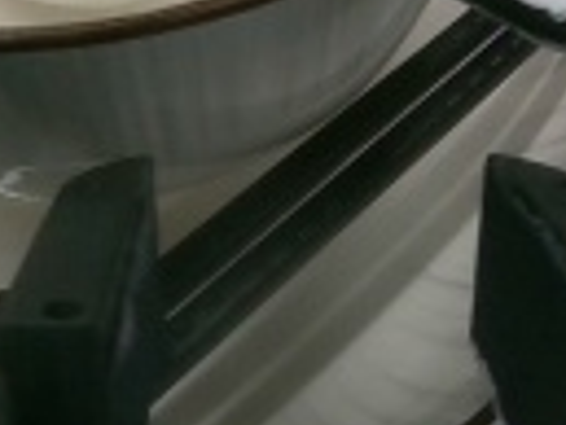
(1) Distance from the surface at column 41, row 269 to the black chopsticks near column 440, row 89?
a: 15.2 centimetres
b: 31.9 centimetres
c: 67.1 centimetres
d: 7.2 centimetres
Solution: d
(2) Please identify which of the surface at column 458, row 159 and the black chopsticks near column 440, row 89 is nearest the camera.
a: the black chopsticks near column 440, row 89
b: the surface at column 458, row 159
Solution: a
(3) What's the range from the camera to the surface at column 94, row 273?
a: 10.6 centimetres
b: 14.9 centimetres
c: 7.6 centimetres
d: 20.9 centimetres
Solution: c
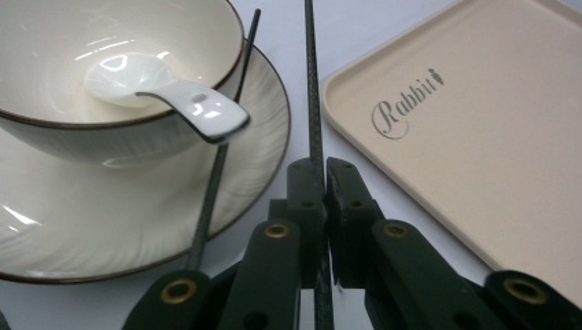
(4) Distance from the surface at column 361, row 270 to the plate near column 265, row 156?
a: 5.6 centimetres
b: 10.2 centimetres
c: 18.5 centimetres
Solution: b
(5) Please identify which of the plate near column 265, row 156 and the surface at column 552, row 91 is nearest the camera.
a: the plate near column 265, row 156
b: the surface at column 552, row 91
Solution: a
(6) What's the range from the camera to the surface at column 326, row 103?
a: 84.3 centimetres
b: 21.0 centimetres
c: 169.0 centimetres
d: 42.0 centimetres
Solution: b
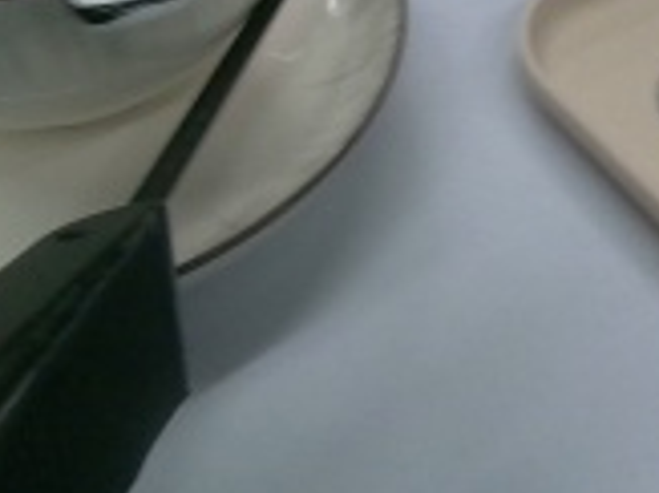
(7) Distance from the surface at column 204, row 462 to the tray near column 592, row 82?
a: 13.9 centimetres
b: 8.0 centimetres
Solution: a
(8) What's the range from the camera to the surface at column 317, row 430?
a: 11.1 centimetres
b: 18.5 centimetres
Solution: b
